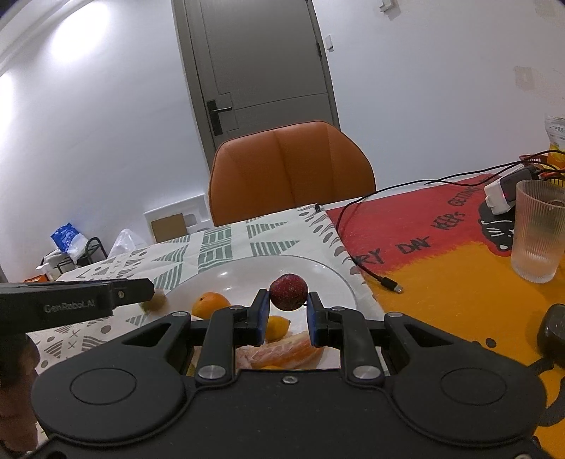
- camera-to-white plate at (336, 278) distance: 24.2 centimetres
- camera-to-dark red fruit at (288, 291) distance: 14.0 centimetres
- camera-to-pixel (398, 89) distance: 89.0 centimetres
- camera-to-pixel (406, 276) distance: 28.4 centimetres
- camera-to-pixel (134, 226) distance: 166.5 centimetres
